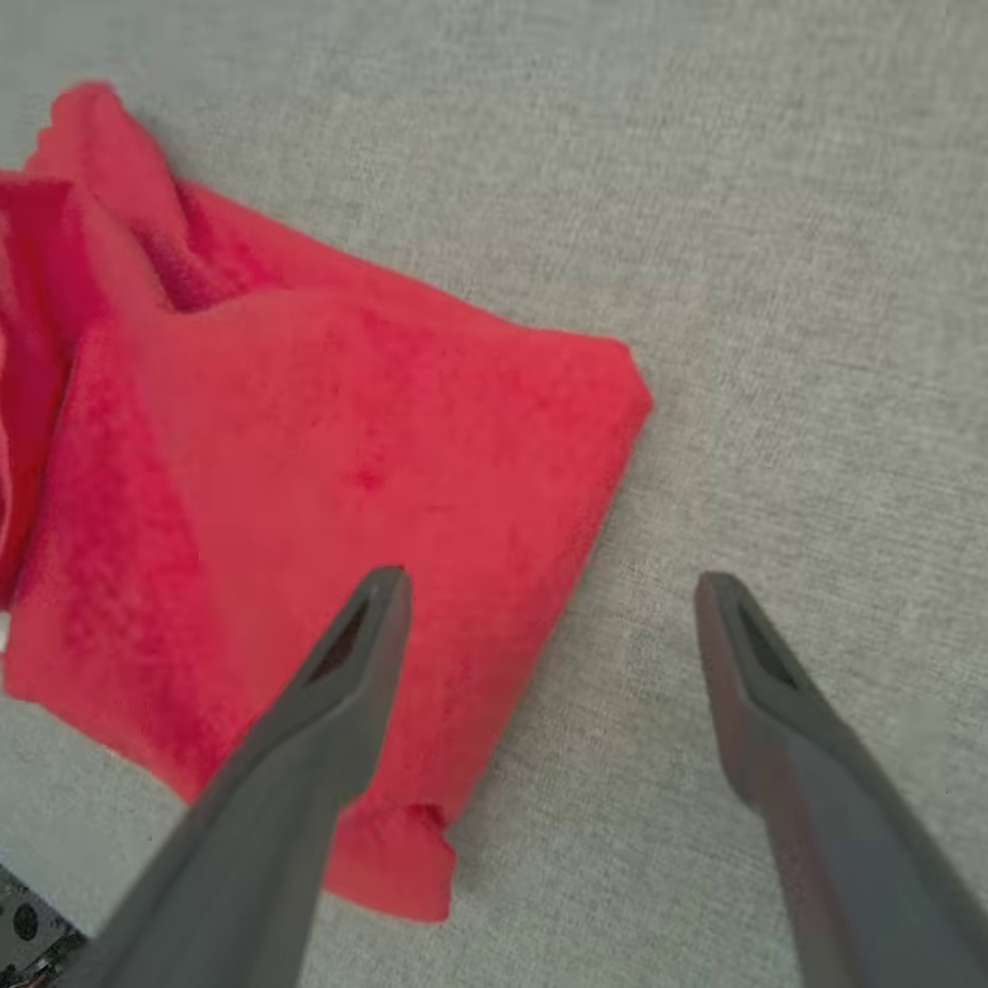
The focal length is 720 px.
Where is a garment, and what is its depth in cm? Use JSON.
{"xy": [292, 482], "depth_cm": 16.8}
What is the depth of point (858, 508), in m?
0.15
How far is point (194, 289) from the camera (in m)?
0.20
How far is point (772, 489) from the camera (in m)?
0.16
